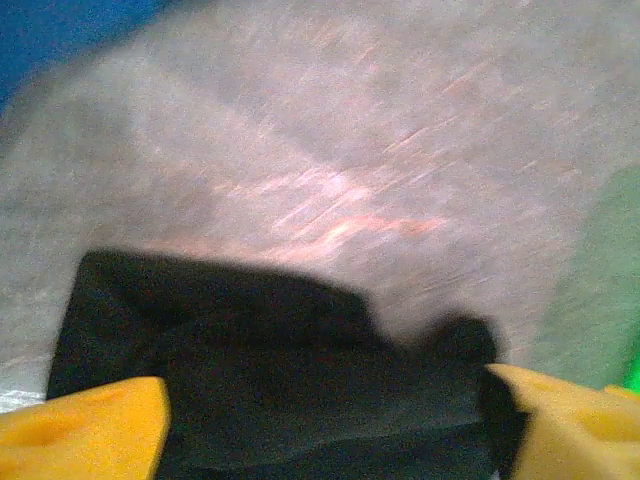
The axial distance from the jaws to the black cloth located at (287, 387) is 74 millimetres.
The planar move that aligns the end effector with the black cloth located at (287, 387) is 16 millimetres left and 78 millimetres down.
